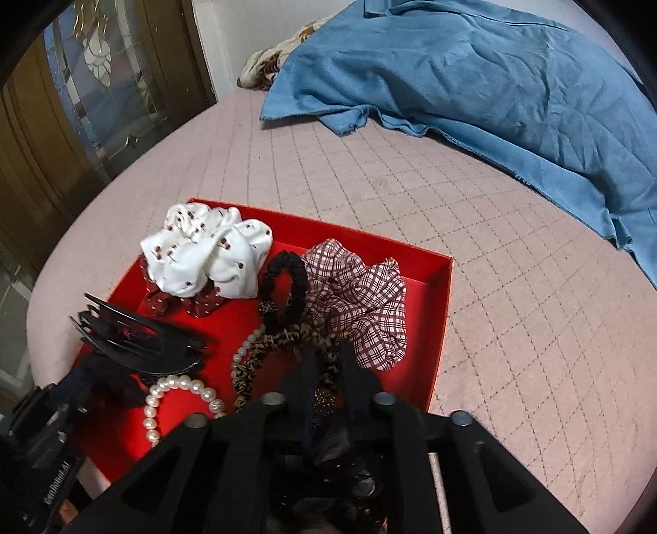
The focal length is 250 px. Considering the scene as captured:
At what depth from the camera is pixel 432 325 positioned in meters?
0.147

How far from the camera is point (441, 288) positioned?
0.154 meters

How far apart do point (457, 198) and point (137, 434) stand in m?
0.371

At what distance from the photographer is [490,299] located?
173 mm

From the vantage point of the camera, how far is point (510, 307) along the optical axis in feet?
0.546

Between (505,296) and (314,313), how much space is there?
0.161 meters

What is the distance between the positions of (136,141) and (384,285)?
3.272ft

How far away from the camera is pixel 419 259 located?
16.6cm

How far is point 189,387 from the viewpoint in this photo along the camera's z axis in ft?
0.435

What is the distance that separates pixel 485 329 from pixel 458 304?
0.096 ft

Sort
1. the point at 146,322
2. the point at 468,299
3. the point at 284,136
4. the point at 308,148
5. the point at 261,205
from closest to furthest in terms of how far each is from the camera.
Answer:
the point at 146,322 < the point at 468,299 < the point at 261,205 < the point at 308,148 < the point at 284,136

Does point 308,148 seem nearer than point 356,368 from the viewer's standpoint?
No

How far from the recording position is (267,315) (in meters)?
0.159

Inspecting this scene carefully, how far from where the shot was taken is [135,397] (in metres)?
0.127

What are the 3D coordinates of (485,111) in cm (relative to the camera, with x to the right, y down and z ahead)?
(24.8, -26.2, 25.8)

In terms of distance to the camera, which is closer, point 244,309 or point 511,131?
point 244,309

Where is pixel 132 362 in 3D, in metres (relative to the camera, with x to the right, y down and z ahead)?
(-0.121, 0.050, 0.119)
